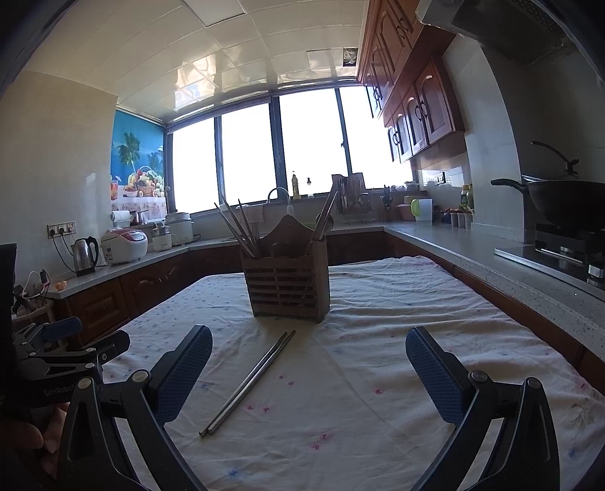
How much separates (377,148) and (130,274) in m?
2.27

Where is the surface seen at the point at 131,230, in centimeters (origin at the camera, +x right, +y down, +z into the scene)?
(-112.2, -18.2, 116.4)

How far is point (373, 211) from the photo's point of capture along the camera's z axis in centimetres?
181.4

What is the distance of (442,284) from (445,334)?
8.47 inches

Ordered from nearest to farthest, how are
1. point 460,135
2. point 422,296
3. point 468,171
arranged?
point 422,296
point 460,135
point 468,171

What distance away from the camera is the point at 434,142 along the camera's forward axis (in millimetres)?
993

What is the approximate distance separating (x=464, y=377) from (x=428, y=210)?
4.654ft

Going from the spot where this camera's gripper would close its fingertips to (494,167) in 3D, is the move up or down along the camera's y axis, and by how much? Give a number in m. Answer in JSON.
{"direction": "up", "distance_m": 0.380}

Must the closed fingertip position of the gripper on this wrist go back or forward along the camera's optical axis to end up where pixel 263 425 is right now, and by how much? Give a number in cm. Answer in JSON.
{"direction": "forward", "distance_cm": 5.0}

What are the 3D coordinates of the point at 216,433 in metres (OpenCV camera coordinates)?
(-0.087, 0.167, 0.164)

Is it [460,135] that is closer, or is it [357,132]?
[460,135]

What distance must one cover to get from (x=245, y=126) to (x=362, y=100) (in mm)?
1250

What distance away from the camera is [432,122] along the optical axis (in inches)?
37.66

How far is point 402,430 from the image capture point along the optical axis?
0.15 m

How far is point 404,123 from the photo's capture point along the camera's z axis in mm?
1347

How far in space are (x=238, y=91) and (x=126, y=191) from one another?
1515mm

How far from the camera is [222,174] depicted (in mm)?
2248

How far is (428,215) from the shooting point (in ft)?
4.15

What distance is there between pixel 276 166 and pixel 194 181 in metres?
0.96

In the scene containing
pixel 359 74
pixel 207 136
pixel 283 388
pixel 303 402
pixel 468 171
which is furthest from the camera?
pixel 207 136

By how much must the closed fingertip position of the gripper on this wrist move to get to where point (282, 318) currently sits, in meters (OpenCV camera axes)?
(-0.047, 0.073, 0.289)

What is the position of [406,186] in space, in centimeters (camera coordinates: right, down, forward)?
(89.1, -65.6, 189.9)

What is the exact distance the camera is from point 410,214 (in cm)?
166.8

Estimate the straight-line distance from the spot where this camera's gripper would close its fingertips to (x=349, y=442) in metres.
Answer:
0.12

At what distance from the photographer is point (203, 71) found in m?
1.35

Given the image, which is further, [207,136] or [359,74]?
[207,136]

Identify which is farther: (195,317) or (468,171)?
(468,171)
